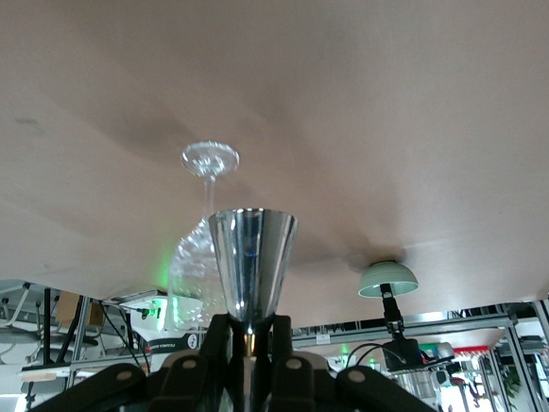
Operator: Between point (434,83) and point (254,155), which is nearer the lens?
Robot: point (434,83)
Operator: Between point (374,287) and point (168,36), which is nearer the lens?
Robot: point (168,36)
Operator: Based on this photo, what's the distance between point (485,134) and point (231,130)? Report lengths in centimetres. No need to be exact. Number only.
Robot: 29
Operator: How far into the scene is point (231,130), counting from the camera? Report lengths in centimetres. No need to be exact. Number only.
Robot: 40
